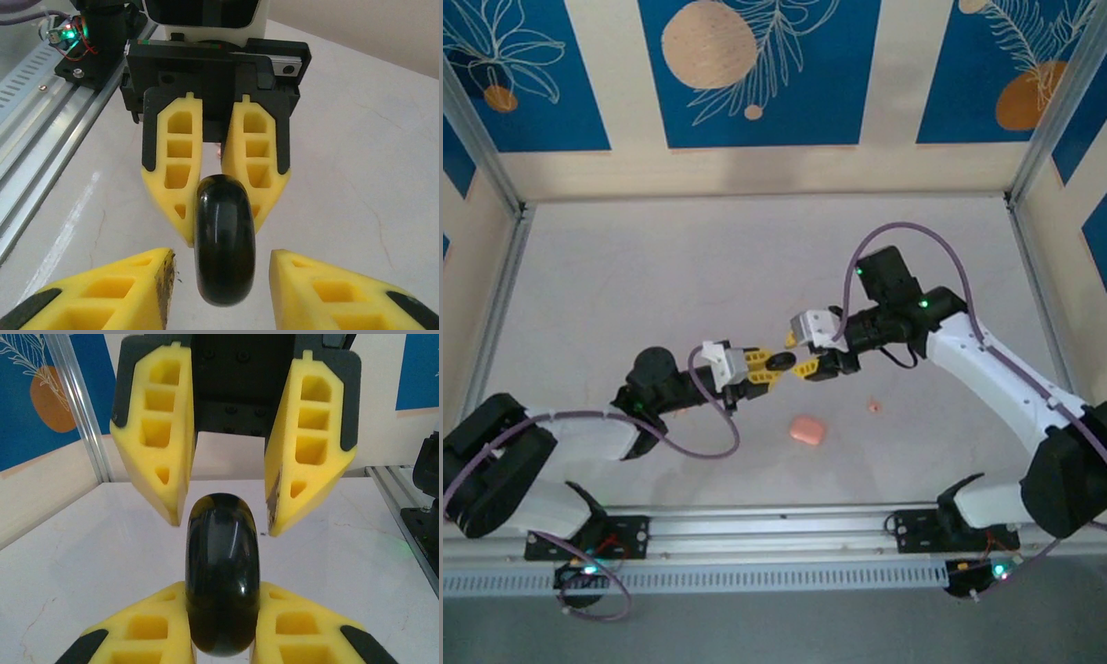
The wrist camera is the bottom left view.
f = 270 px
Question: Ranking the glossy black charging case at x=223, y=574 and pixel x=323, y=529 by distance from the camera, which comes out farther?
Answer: pixel x=323, y=529

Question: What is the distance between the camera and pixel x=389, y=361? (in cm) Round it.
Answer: 53 cm

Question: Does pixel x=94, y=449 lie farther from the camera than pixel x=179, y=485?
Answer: yep

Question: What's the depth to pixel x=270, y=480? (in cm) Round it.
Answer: 11 cm

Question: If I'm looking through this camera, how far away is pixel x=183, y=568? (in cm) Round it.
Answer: 40 cm

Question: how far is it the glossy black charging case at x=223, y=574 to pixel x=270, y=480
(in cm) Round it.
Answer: 6 cm

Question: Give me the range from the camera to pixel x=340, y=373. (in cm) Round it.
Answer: 10 cm

